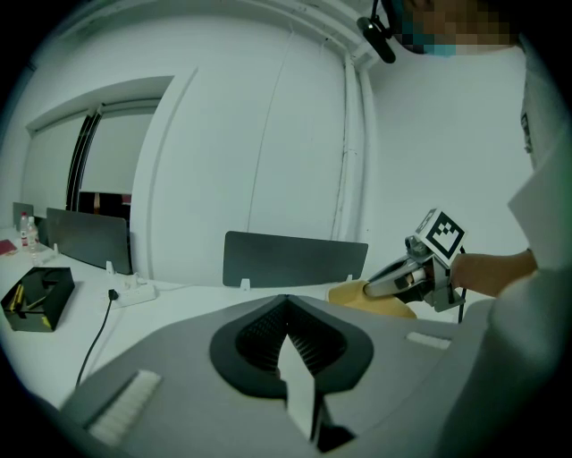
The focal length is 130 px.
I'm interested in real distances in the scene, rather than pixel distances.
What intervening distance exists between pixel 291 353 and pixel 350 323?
13.32 inches

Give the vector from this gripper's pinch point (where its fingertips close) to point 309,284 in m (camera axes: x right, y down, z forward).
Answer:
(0.110, 0.232, 0.548)

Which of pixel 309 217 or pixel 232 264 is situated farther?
pixel 309 217

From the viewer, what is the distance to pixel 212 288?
1.623 feet

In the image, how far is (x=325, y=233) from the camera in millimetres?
801

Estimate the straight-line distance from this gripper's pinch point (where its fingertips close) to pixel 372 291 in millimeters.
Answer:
177

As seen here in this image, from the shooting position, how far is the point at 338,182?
0.80m

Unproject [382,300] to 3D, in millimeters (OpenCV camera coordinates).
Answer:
(168, 125, 190)

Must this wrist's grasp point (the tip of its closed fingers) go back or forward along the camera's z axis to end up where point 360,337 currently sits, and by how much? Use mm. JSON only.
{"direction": "back", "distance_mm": 66}

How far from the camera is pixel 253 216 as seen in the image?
63.3 cm

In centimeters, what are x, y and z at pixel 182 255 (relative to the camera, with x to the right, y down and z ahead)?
(-47.9, 12.5, 52.8)

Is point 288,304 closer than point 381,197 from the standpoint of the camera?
Yes

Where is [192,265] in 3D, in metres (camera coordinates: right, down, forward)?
(-0.442, 0.173, 0.550)

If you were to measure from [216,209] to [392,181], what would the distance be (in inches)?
44.95

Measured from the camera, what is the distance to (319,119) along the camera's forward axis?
700 millimetres

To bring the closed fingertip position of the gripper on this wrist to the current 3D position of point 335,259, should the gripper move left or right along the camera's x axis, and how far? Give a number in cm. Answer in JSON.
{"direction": "right", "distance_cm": 25.5}

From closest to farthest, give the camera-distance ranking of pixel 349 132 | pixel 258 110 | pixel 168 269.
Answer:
1. pixel 168 269
2. pixel 258 110
3. pixel 349 132

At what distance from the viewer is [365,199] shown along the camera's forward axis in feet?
2.73

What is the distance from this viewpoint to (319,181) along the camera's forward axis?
0.74 meters

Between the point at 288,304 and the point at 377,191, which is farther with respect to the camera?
the point at 377,191

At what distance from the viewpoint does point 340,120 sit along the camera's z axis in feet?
2.49

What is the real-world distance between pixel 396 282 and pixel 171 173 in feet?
2.69

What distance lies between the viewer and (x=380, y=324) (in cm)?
5.2

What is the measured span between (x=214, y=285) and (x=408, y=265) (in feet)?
2.41

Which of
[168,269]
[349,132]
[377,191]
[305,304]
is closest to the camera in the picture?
[305,304]

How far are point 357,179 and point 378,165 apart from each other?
0.21 m

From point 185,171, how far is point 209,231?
0.966 feet
